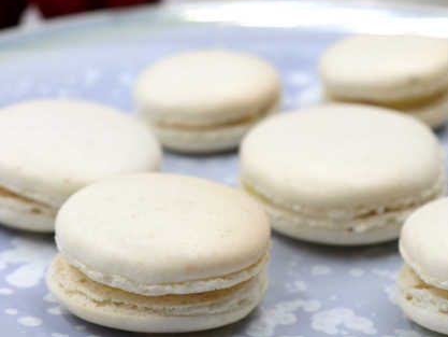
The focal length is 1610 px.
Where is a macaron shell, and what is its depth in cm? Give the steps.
Location: (152, 308)
Edge pixels: (48, 289), (253, 308)
Size in pixels = √((253 − 48)² + (308 − 289)²) = 206 px
True size ≈ 4.3 cm
Distance = focal length × true size / size in pixels = 1610 × 4.3 / 206 = 33.6 cm
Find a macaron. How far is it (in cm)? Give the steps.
Location: (160, 253)
Edge pixels: (55, 257), (268, 253)
Size in pixels = √((268 − 55)² + (257 − 253)²) = 213 px
True size ≈ 4.4 cm
Distance = focal length × true size / size in pixels = 1610 × 4.4 / 213 = 33.3 cm
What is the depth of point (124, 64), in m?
0.471
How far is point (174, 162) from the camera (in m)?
0.422
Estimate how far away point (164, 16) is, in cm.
49.8
